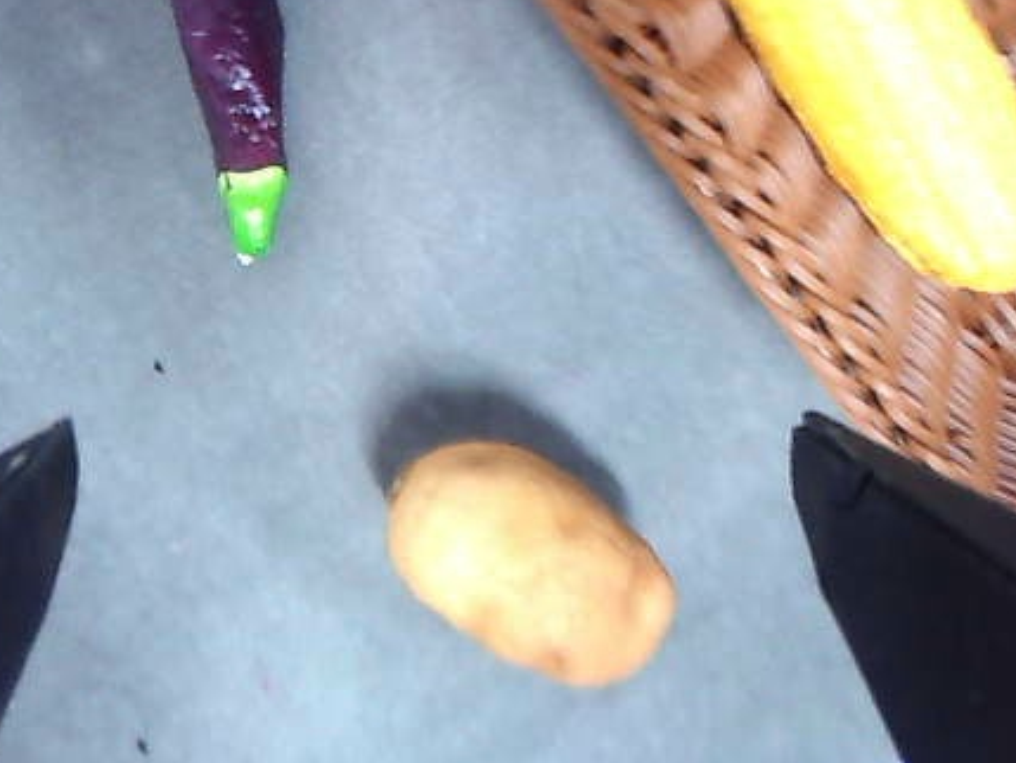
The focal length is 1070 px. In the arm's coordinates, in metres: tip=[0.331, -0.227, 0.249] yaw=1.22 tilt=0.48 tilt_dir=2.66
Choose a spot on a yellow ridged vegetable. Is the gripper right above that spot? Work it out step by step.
Yellow ridged vegetable: at (858, 10)
Spot straight below the gripper: (394, 399)
Gap right in the picture ≈ 0.109 m
Gap up in the picture ≈ 0.095 m
Picture right, in the arm's axes = (cos(yaw), sin(yaw)) = (cos(1.22), sin(1.22)) = (0.344, 0.939)
Picture up, in the arm's axes = (-sin(yaw), cos(yaw)) = (-0.939, 0.344)
Move = gap right · picture right + gap up · picture up = 0.109 · (0.344, 0.939) + 0.095 · (-0.939, 0.344) = (-0.052, 0.135) m
Goal = tip + move = (0.331, -0.227) + (-0.052, 0.135) = (0.279, -0.092) m
Length of the move = √((-0.052)² + 0.135²) = 0.145 m
Lined up (within 0.02 m)? 0.145 ≥ 0.02, so no
